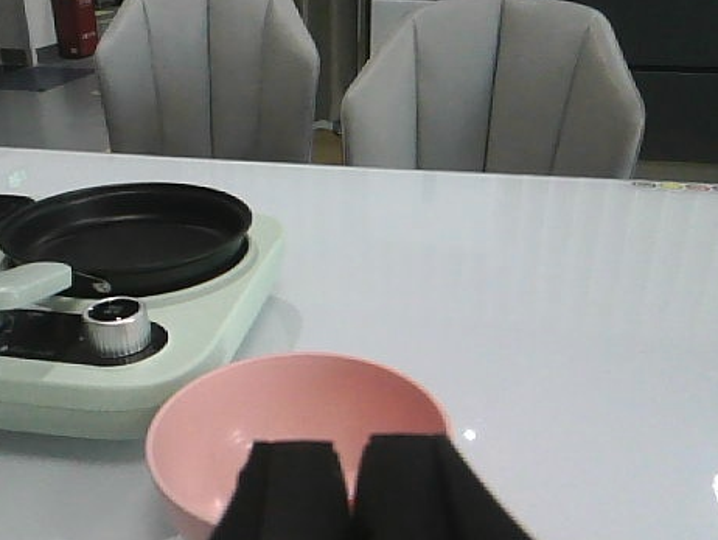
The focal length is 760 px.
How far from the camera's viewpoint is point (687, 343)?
0.534 metres

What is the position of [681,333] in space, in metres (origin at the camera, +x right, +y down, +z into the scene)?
(0.226, 0.045, 0.549)

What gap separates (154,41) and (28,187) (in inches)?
38.75

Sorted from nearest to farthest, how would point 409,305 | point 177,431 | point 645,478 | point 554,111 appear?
point 177,431
point 645,478
point 409,305
point 554,111

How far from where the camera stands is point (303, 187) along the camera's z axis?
2.738 ft

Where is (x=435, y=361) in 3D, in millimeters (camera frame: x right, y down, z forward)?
(51, 60, 504)

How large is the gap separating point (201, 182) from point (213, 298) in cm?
41.3

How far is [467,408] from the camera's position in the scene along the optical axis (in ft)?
1.491

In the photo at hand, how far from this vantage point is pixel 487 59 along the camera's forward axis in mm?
1308

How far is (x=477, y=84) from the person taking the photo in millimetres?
1311

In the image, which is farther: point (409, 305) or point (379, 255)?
point (379, 255)

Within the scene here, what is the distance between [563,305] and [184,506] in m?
0.374

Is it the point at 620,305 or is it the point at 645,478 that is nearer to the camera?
the point at 645,478

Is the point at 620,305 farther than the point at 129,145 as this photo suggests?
No

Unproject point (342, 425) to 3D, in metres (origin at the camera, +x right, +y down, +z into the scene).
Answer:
(-0.008, 0.078, 0.384)

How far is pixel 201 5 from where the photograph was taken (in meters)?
1.739

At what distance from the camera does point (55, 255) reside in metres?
0.507

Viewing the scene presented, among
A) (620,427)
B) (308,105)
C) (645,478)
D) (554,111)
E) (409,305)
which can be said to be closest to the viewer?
(645,478)

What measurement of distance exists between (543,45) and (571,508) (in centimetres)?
102.8

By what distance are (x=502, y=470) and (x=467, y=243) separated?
12.52 inches

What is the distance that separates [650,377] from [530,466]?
132 mm

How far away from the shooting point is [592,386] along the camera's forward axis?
0.481m

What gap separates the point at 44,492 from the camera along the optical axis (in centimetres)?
37.9
